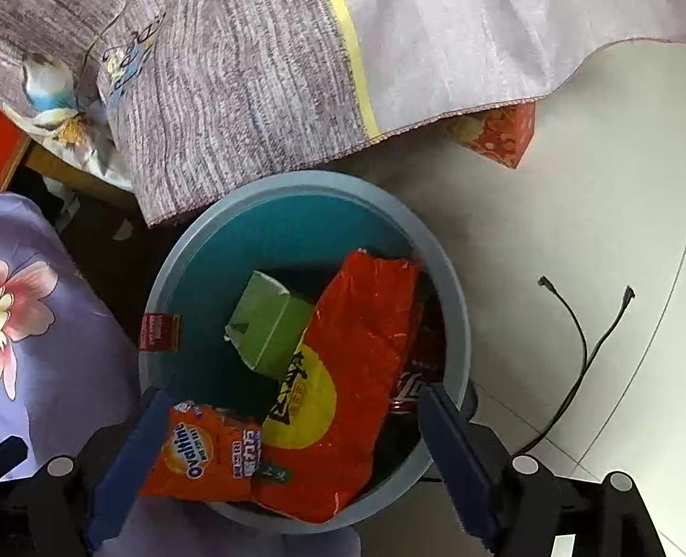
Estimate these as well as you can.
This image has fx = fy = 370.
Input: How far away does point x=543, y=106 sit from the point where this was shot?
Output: Point x=543, y=106 sits about 0.630m away.
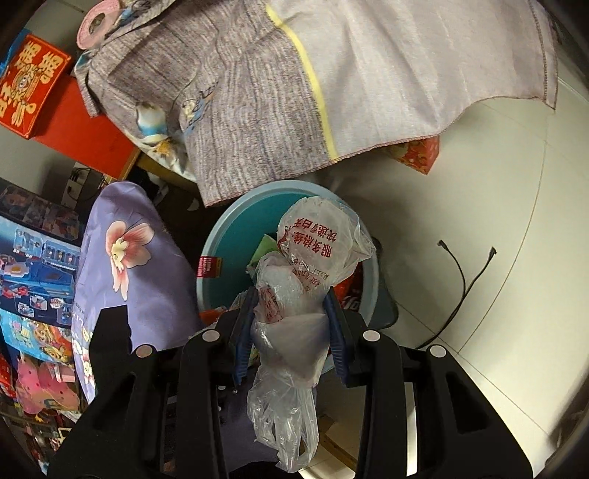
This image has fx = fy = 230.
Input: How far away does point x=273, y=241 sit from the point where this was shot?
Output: Point x=273, y=241 sits about 0.341m away.
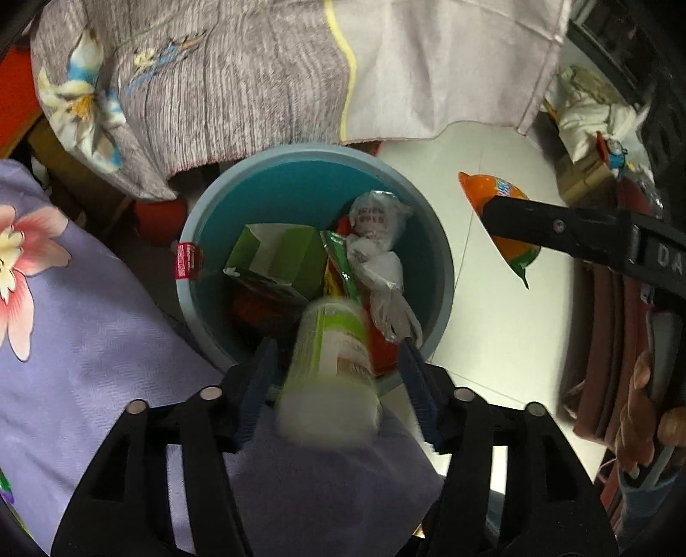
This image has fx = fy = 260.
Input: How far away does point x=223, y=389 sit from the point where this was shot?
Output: Point x=223, y=389 sits about 0.078m away.
